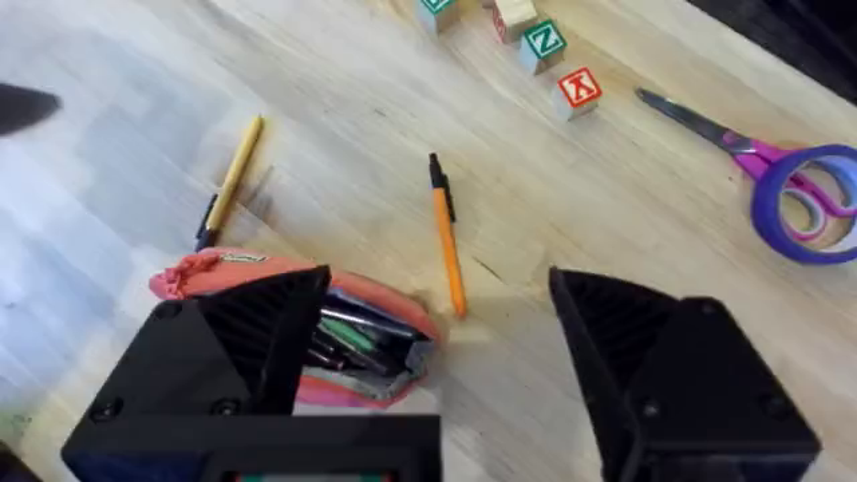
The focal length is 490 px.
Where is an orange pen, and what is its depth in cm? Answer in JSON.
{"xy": [445, 212], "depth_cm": 43.0}
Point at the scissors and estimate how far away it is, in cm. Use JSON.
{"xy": [754, 154], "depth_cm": 42.2}
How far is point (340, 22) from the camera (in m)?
0.48
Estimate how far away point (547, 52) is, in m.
0.43
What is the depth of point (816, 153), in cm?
39.0
